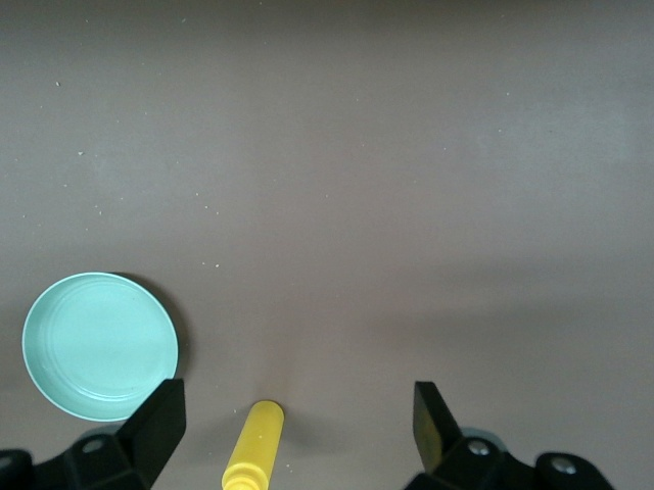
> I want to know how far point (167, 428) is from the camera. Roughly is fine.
That's 13 centimetres.
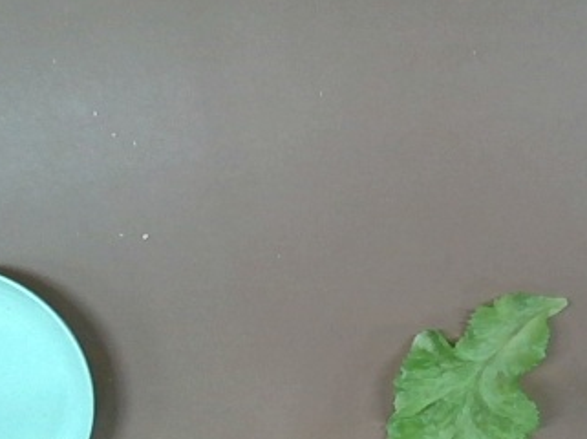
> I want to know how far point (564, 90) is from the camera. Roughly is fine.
That's 50 centimetres.
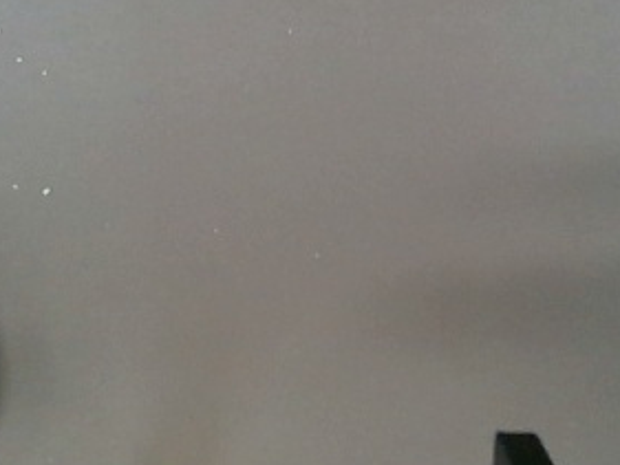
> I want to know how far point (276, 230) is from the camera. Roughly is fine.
That's 50 centimetres.
